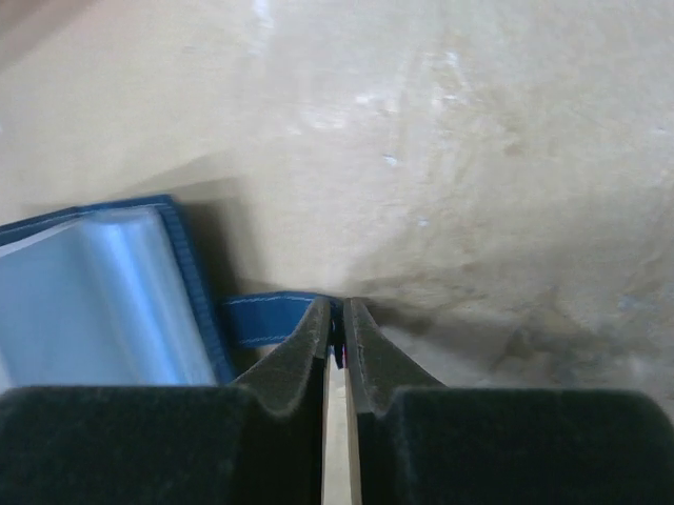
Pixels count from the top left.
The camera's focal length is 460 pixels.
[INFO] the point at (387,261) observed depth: 140 mm.
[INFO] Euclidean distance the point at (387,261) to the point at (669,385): 79 mm.
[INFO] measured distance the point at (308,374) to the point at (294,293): 82 mm.
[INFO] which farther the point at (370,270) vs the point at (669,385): The point at (370,270).
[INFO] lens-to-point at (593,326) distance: 115 mm.
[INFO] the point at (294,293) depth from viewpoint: 165 mm.
